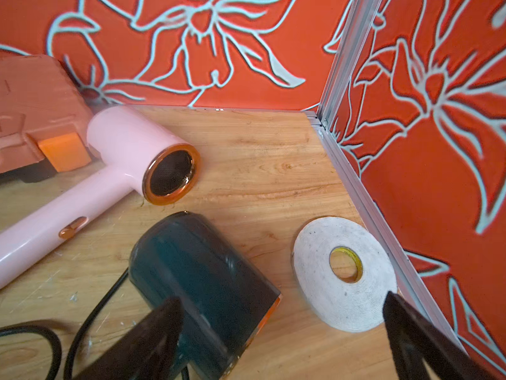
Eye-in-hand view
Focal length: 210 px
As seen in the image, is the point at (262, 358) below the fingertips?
yes
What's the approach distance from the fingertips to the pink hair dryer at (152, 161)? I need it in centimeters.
13.9 cm
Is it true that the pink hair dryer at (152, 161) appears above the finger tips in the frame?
yes
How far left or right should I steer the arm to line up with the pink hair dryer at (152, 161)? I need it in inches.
left 5.3 in
